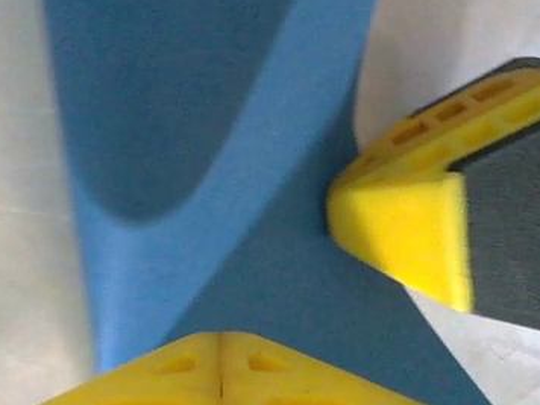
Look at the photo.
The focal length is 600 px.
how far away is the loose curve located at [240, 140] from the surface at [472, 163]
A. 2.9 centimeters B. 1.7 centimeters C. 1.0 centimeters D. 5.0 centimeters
D
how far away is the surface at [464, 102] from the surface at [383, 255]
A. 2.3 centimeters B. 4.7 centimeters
B
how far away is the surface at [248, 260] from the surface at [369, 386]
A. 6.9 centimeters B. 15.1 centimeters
A
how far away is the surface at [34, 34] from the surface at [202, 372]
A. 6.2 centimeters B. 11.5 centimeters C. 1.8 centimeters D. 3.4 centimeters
A
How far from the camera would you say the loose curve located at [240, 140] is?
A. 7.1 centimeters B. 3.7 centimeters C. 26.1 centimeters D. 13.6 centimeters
D
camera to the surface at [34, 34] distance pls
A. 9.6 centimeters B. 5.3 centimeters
A
